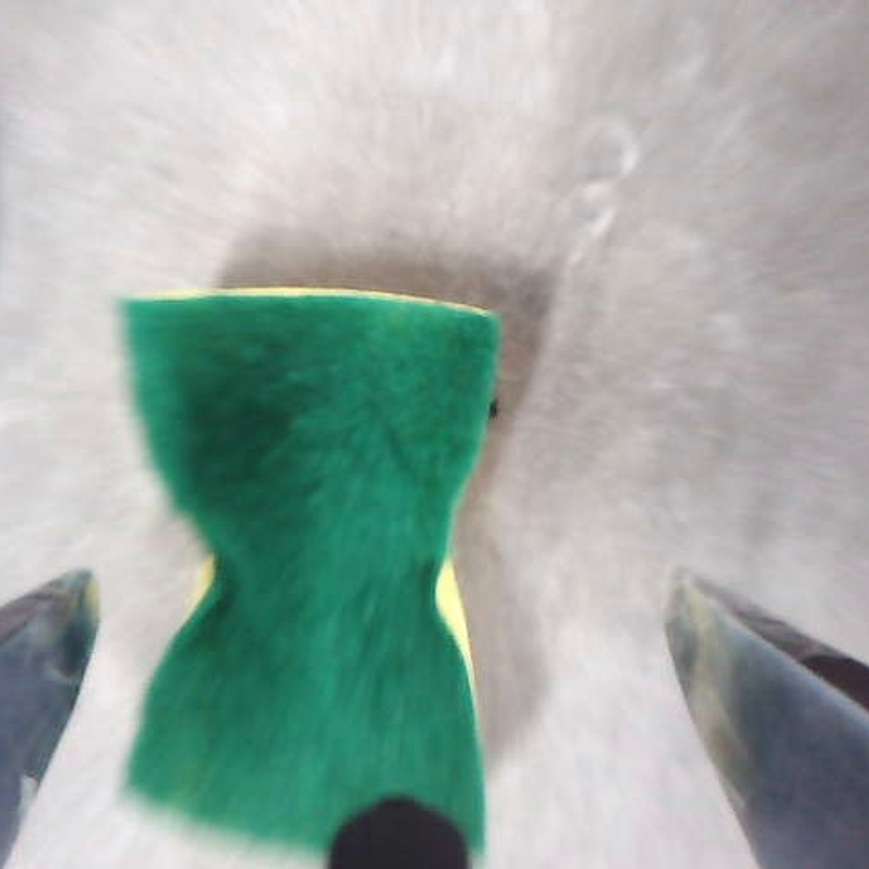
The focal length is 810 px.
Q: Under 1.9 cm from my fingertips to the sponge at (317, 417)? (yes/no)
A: No.
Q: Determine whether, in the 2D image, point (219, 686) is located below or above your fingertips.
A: Below.
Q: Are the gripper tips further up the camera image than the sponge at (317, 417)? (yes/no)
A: No.
